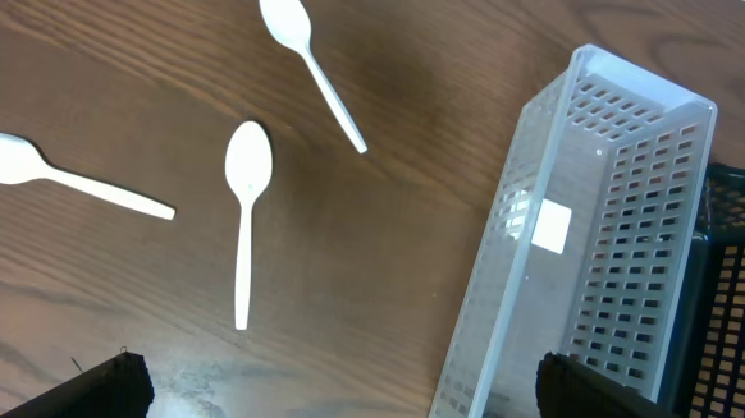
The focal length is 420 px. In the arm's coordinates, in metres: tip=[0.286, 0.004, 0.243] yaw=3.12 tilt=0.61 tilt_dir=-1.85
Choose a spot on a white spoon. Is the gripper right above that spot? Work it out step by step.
White spoon: at (248, 164)
Spot straight below the gripper: (281, 311)
Offset right in the picture ≈ -0.031 m
Offset up in the picture ≈ 0.120 m
Picture right, in the arm's axes = (cos(yaw), sin(yaw)) = (cos(3.12), sin(3.12)) = (-1.000, 0.022)
Picture up, in the arm's axes = (-sin(yaw), cos(yaw)) = (-0.022, -1.000)
Move = offset right * picture right + offset up * picture up = -0.031 * (-1.000, 0.022) + 0.120 * (-0.022, -1.000) = (0.028, -0.121) m
Goal = tip + move = (0.286, 0.004) + (0.028, -0.121) = (0.314, -0.117) m
Distance to move = sqrt(0.028^2 + (-0.121)^2) = 0.124 m
Lined up (within 0.02 m)? 0.124 >= 0.02, so no
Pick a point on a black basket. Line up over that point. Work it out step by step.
Black basket: at (703, 377)
Spot straight below the gripper: (281, 311)
Offset right in the picture ≈ 0.374 m
Offset up in the picture ≈ -0.057 m
Picture right, in the arm's axes = (cos(yaw), sin(yaw)) = (cos(3.12), sin(3.12)) = (-1.000, 0.022)
Picture up, in the arm's axes = (-sin(yaw), cos(yaw)) = (-0.022, -1.000)
Move = offset right * picture right + offset up * picture up = 0.374 * (-1.000, 0.022) + (-0.057) * (-0.022, -1.000) = (-0.373, 0.065) m
Goal = tip + move = (0.286, 0.004) + (-0.373, 0.065) = (-0.087, 0.069) m
Distance to move = sqrt((-0.373)^2 + 0.065^2) = 0.379 m
Lined up to begin with (within 0.02 m)? 0.379 >= 0.02, so no
